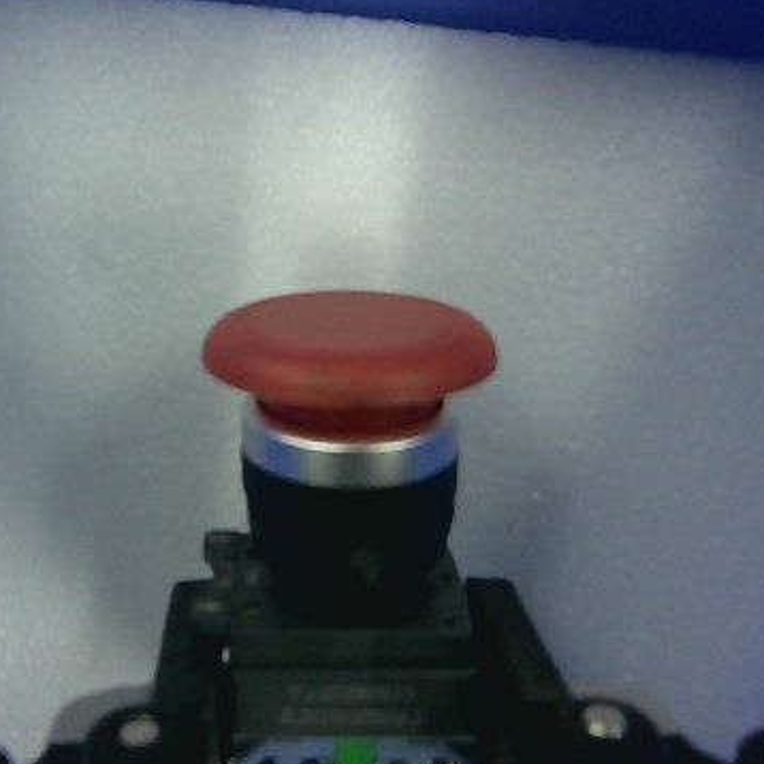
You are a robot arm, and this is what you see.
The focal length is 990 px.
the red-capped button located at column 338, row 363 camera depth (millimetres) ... 131
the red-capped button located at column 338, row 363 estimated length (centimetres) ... 4.1
